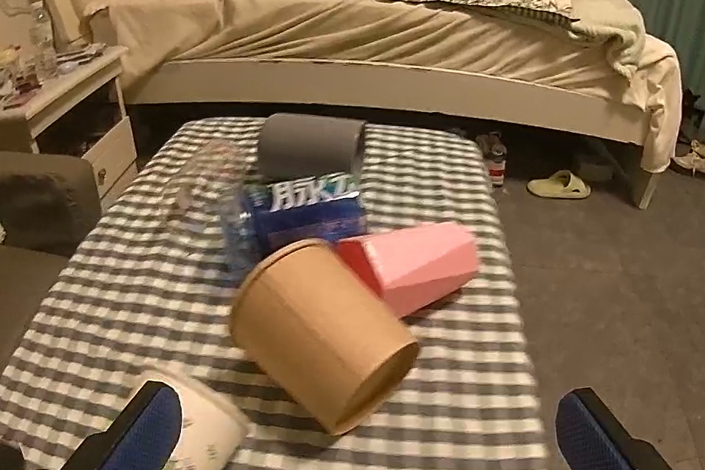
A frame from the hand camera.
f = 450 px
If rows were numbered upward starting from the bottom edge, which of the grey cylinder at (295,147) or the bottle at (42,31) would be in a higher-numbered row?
the bottle
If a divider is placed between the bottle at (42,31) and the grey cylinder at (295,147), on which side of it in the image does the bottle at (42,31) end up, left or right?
left
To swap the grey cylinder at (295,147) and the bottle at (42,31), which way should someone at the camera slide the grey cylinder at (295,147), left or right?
left
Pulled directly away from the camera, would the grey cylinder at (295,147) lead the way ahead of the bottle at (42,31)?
no
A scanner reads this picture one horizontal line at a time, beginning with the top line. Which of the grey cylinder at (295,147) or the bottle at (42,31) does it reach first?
the bottle
